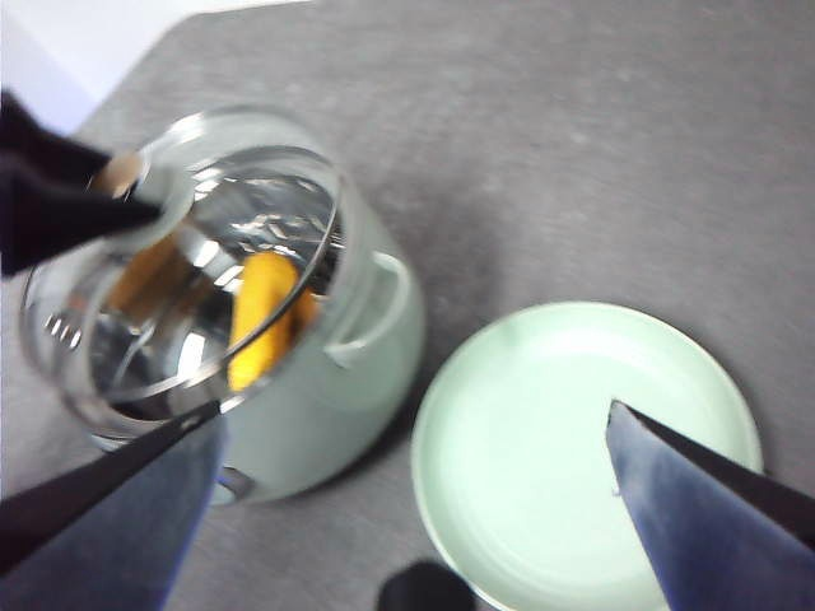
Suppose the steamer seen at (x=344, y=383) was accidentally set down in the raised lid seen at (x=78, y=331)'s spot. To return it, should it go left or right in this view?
right
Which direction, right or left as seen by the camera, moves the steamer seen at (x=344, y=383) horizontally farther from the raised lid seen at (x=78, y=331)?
right
